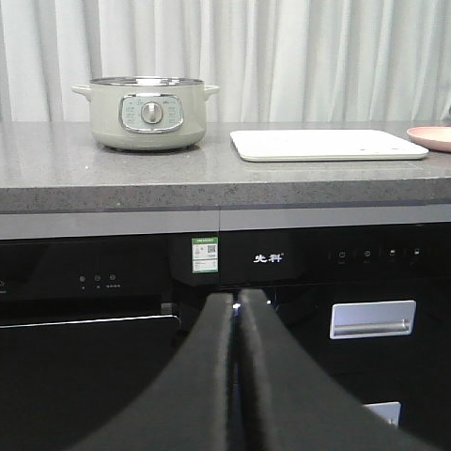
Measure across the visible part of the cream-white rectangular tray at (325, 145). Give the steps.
True size ≈ 37.5 cm
Endpoints: (235, 145), (417, 145)
Size in pixels = 417 − 235 = 182 px
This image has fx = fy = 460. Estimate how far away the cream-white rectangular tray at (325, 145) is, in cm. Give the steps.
Distance = focal length × true size / size in pixels = 460 × 37.5 / 182 = 94.8 cm
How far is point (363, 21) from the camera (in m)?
1.31
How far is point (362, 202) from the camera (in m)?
0.80
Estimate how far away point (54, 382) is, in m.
0.83
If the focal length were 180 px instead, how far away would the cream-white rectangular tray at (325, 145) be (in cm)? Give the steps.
Distance = focal length × true size / size in pixels = 180 × 37.5 / 182 = 37.1 cm
